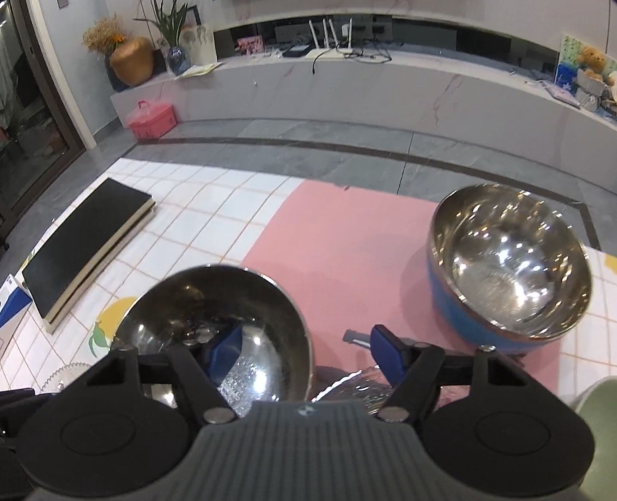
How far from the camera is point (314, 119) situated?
1291 mm

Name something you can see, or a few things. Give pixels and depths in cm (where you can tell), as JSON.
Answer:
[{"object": "blue steel bowl", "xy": [510, 266], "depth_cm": 18.9}, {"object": "small green bowl", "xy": [605, 420]}]

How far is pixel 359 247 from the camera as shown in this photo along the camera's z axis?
26.6 centimetres

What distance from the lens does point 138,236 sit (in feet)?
1.057

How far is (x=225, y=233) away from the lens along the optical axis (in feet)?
0.990

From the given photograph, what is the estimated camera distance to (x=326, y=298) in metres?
0.237

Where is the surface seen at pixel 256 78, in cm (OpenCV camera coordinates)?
(-24.4, -81.4, 122.2)

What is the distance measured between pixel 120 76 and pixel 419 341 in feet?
7.293

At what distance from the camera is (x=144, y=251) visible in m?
0.303

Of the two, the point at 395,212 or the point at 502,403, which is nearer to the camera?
the point at 502,403

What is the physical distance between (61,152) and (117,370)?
2.596m

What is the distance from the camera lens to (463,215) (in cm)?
19.3

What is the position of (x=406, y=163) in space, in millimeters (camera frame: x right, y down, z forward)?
(357, -322, 1018)

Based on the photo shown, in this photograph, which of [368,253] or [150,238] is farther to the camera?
[150,238]

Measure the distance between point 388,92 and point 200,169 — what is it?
38.09 inches

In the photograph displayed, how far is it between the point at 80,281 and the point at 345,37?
1365mm

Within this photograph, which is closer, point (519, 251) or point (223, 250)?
point (519, 251)

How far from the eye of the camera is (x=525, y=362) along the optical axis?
0.561 feet
